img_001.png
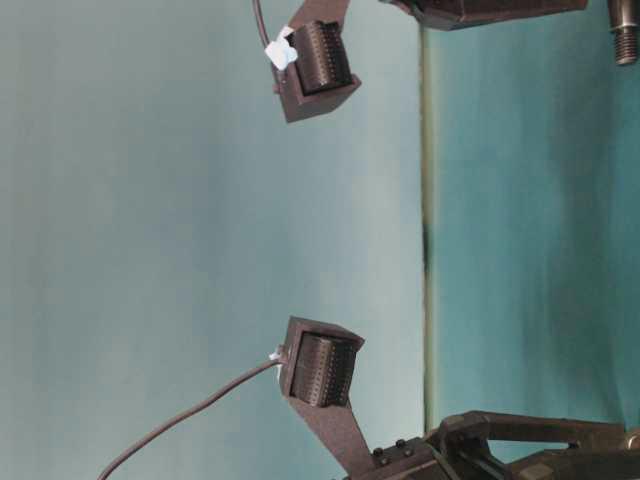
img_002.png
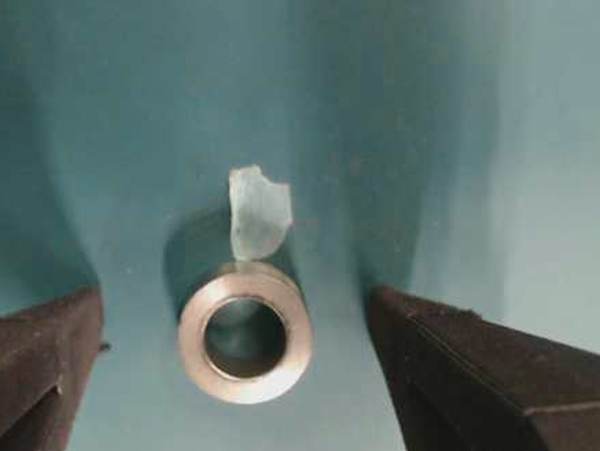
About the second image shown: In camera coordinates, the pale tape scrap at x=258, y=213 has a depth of one hundred forty-seven millimetres.
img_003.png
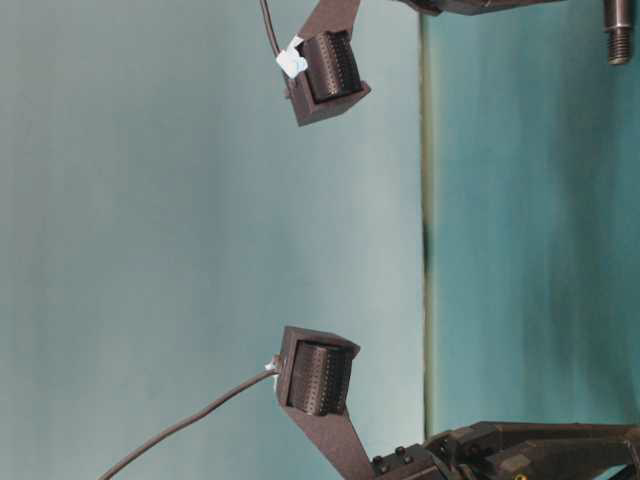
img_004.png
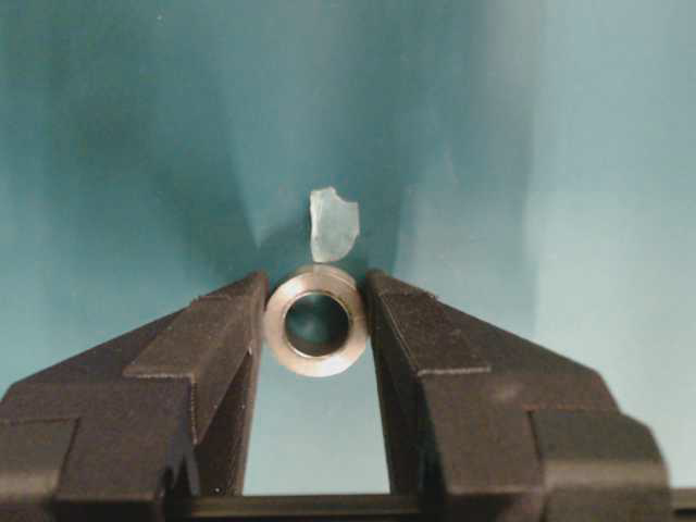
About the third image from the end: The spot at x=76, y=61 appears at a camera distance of one hundred forty millimetres.
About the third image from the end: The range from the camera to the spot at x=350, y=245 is one hundred forty-nine millimetres.
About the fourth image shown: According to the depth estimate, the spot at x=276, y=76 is one hundred thirty-nine millimetres from the camera.
